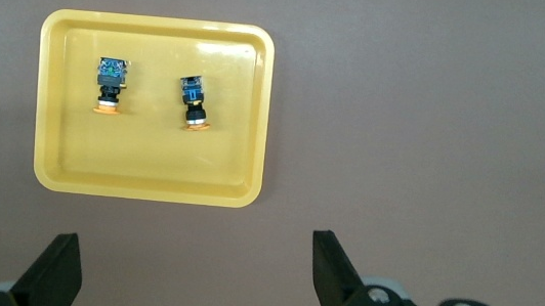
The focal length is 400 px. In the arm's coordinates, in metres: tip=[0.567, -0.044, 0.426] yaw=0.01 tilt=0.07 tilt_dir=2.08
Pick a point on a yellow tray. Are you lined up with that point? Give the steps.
Yellow tray: at (150, 190)
Going straight down, the gripper lands at: (222, 118)
Offset right in the image ≈ -0.106 m
Offset up in the image ≈ -0.103 m
Image right, in the arm's axes = (cos(yaw), sin(yaw)) = (cos(0.01), sin(0.01)) = (1.000, 0.010)
Image up, in the arm's axes = (-sin(yaw), cos(yaw)) = (-0.010, 1.000)
Move = offset right * image right + offset up * image up = -0.106 * (1.000, 0.010) + (-0.103) * (-0.010, 1.000) = (-0.105, -0.104) m
New position = tip + move = (0.567, -0.044) + (-0.105, -0.104) = (0.462, -0.148) m
Length of the move = sqrt((-0.105)^2 + (-0.104)^2) = 0.148 m
Lined up (within 0.02 m)? 0.148 >= 0.02, so no
